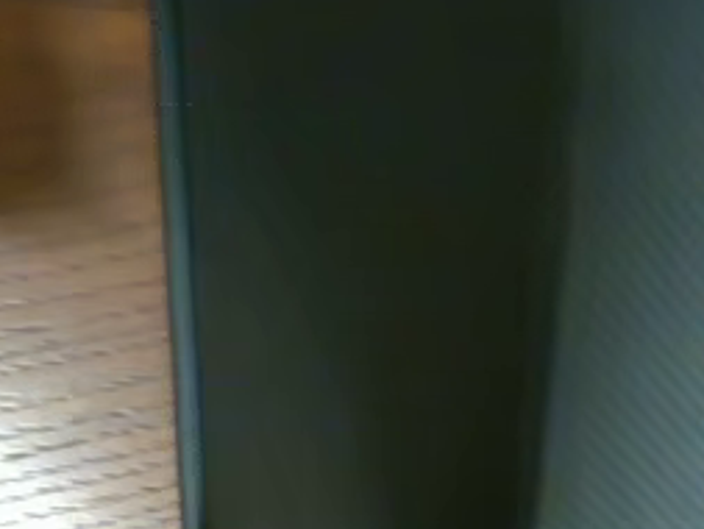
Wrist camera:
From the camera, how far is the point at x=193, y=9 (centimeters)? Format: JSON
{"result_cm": 12.1}
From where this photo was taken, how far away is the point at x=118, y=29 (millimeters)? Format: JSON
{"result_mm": 124}
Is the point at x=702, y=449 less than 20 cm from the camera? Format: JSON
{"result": true}
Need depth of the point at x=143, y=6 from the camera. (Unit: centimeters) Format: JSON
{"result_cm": 12.5}
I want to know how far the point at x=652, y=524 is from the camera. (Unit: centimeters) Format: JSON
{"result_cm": 7.2}
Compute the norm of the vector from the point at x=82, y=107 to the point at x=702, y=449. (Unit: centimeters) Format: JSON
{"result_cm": 9.0}
